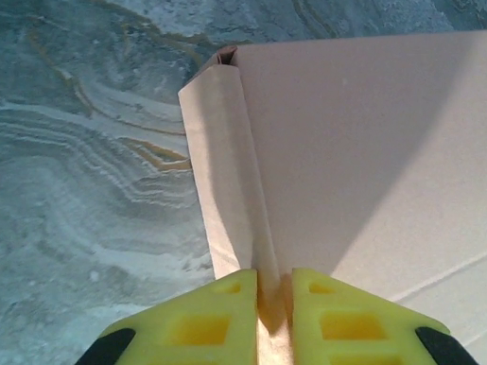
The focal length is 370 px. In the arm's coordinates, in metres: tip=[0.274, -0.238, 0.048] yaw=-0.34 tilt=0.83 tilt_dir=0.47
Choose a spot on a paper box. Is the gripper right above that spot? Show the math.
Paper box: pixel (404, 162)
Spot straight below the gripper: (205, 268)
Offset right in the image: about 0.041 m
Offset up in the image: about 0.034 m
Image right, in the arm's axes = (cos(yaw), sin(yaw)) = (cos(-0.34), sin(-0.34)) = (0.943, -0.333)
Image up, in the arm's axes = (-sin(yaw), cos(yaw)) = (0.333, 0.943)
Move = offset right * image right + offset up * image up = 0.041 * (0.943, -0.333) + 0.034 * (0.333, 0.943) = (0.050, 0.018) m
Target = tip + move = (0.274, -0.238) + (0.050, 0.018) = (0.324, -0.220) m
Distance to move = sqrt(0.050^2 + 0.018^2) = 0.053 m
Lined up (within 0.02 m)? 0.053 >= 0.02, so no
